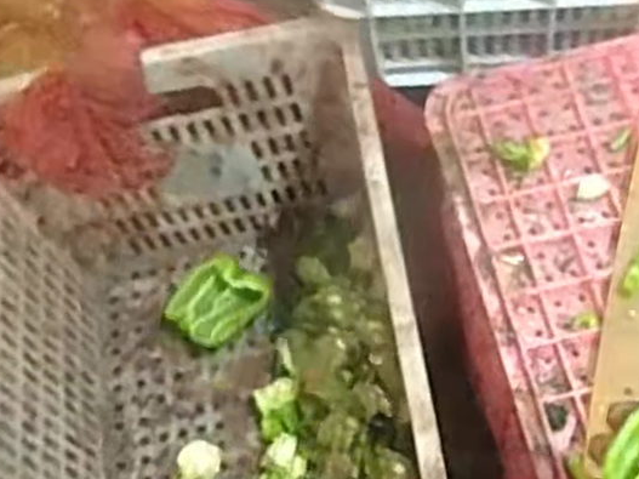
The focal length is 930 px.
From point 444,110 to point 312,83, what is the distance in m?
0.14

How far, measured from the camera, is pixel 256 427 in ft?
2.99

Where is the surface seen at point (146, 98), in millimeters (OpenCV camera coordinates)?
(-144, -117, 847)

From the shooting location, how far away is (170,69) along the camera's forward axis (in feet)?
2.74

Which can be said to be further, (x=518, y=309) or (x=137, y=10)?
(x=137, y=10)

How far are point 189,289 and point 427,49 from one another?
0.34 meters

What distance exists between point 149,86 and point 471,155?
284 millimetres

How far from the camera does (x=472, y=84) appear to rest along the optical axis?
793 mm

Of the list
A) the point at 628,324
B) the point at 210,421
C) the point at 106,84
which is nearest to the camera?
the point at 628,324

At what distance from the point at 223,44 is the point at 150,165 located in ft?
0.43

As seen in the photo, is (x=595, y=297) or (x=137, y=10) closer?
(x=595, y=297)

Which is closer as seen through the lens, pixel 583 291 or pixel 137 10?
pixel 583 291

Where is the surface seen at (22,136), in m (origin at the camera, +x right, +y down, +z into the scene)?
(-0.255, -0.086, 0.877)

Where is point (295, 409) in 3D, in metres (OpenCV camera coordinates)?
(-0.023, 0.166, 0.907)

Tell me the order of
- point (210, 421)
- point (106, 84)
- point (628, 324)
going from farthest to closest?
point (210, 421), point (106, 84), point (628, 324)

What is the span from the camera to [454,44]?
35.21 inches

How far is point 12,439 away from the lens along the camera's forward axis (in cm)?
77.9

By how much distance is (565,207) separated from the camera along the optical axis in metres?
0.72

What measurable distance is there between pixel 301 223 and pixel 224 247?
0.284 ft

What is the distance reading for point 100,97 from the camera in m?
0.84

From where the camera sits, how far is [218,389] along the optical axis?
37.85 inches

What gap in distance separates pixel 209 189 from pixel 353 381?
0.24 m

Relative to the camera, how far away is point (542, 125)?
2.511ft
